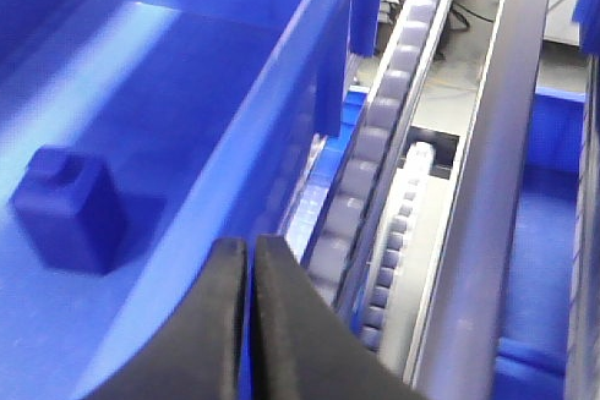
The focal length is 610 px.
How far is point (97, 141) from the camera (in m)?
0.471
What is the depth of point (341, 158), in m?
0.449
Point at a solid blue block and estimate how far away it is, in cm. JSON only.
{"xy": [64, 200], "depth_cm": 34.1}
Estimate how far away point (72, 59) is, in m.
0.549
